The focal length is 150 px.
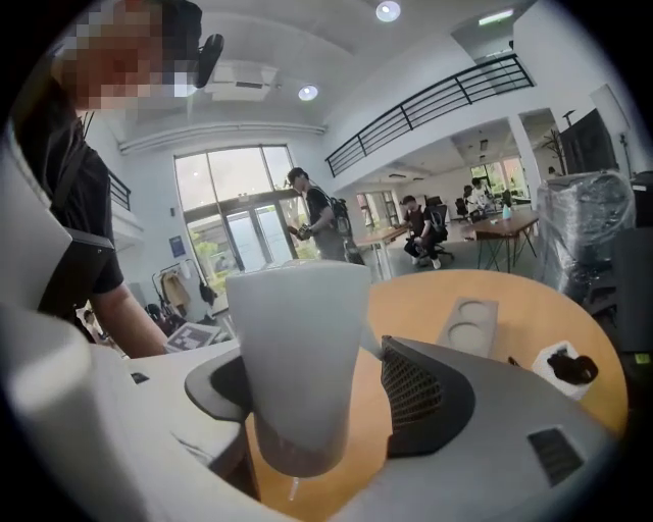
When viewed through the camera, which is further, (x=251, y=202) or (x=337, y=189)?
(x=337, y=189)

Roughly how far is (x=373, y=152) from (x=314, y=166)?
244.2cm

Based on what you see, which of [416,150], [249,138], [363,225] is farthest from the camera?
[363,225]

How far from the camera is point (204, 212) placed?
3.75m

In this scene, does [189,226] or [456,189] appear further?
[456,189]

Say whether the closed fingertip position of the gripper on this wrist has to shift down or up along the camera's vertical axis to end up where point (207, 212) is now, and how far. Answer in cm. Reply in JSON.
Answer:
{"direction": "up", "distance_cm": 144.8}

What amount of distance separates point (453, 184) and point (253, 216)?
9404 mm

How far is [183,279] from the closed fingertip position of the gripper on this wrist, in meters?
4.71

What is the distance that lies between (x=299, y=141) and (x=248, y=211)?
3539mm

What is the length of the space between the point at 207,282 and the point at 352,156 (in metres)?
6.29

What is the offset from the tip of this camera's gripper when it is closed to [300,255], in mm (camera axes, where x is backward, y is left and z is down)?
(-5627, 963, -205)

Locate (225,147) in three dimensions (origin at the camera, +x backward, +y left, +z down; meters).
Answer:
(-3.938, 3.364, -3.773)

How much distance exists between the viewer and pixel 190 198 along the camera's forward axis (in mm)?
3444

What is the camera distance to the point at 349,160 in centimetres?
507.4

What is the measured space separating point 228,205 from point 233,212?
0.28 meters

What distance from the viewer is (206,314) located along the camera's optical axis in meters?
3.37

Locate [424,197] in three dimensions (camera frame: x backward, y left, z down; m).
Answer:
(-7.507, -5.601, -3.533)

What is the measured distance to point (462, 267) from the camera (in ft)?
6.99

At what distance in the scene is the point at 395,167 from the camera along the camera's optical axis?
4.67m

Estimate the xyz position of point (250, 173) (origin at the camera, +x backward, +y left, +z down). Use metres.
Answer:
(-4.556, 2.588, -2.934)

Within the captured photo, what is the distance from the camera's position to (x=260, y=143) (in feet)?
15.07

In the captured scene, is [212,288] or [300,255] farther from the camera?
[300,255]

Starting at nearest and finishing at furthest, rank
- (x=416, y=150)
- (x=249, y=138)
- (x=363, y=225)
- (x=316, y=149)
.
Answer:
(x=416, y=150)
(x=249, y=138)
(x=316, y=149)
(x=363, y=225)

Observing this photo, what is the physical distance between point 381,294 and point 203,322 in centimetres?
464.0

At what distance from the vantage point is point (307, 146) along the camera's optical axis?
17.760ft

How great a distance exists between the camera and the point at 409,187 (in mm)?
7917

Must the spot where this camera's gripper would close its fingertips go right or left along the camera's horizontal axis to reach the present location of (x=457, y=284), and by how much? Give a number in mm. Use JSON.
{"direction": "right", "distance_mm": 604}
